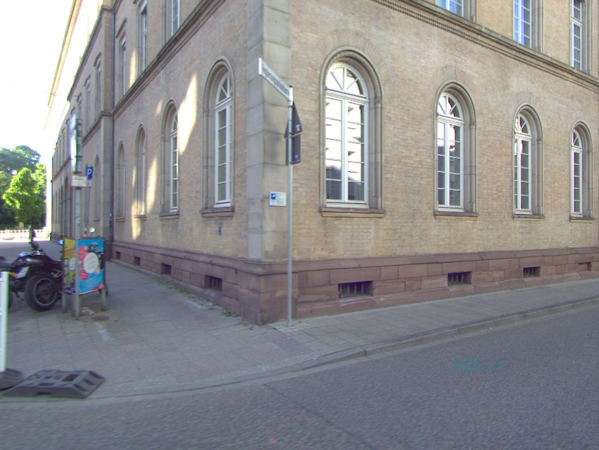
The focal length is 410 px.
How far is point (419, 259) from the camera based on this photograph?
27.8ft

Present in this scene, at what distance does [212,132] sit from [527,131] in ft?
28.4

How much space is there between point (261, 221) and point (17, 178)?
79.8 meters

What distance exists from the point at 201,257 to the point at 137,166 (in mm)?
6649

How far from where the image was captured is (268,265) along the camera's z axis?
6.31 meters

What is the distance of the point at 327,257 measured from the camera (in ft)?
23.6

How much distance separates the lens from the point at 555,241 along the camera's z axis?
12.0m

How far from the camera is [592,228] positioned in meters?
13.4

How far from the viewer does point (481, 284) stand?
961 cm

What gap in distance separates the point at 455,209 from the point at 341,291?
351 cm

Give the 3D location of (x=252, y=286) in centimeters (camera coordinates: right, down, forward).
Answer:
(-74, 92, 629)

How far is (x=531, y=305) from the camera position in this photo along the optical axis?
8.09 metres

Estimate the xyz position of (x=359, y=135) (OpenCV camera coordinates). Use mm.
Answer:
(1184, -1718, 8148)

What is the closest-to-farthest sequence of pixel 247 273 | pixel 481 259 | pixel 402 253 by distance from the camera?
pixel 247 273
pixel 402 253
pixel 481 259

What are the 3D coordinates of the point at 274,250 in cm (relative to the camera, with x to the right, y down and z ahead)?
(-41, 39, 649)

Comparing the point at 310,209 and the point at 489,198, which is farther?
the point at 489,198

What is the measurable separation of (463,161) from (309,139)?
458 cm

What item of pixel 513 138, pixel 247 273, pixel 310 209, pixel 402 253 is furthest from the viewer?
pixel 513 138

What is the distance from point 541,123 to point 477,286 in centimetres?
520

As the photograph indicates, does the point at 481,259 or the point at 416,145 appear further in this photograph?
the point at 481,259

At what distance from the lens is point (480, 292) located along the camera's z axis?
9258mm

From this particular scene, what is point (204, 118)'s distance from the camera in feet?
27.8

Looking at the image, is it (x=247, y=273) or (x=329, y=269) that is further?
(x=329, y=269)
